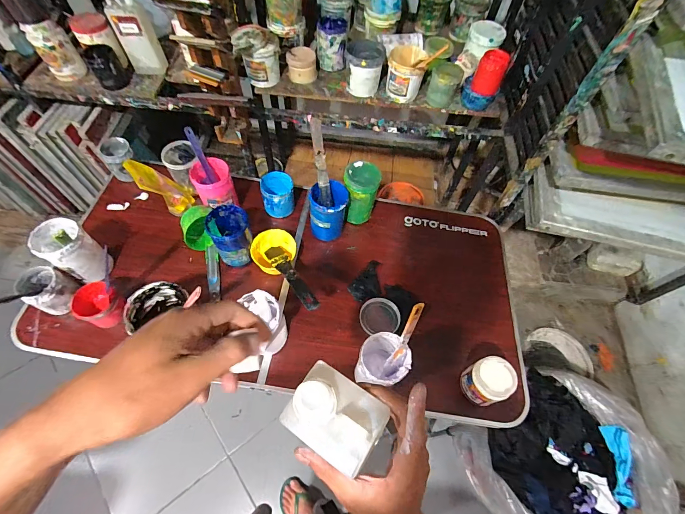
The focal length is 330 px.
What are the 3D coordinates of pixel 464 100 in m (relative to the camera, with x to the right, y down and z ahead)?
(0.394, -0.507, 1.054)

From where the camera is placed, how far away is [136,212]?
0.93 metres

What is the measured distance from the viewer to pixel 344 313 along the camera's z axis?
0.82 m

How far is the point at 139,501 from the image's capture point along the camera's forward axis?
3.753ft

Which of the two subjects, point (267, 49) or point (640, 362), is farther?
point (640, 362)

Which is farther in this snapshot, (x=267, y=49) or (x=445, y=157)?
(x=445, y=157)

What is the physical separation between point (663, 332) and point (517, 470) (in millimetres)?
915

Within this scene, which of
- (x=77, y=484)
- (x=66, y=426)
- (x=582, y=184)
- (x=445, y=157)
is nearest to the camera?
(x=66, y=426)

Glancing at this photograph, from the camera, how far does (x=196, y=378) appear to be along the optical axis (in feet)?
0.69

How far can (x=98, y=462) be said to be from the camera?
1.19m

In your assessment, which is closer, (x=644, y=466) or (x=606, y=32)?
(x=606, y=32)

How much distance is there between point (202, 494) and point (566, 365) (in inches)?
59.58

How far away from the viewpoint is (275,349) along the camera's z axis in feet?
2.48

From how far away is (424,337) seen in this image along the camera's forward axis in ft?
2.70

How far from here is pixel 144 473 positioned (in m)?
1.17

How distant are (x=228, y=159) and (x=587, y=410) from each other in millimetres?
1867

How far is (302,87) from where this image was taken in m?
1.12

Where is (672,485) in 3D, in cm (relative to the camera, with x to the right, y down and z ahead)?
(91.3, 63.3, 90.2)

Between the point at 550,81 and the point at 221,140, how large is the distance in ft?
3.21

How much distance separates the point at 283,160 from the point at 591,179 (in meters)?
1.43

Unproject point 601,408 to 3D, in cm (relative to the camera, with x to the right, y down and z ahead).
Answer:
(83.0, 48.5, 104.2)

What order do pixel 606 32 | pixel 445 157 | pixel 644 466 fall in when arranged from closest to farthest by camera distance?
1. pixel 606 32
2. pixel 644 466
3. pixel 445 157

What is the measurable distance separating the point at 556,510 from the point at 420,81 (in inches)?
51.42
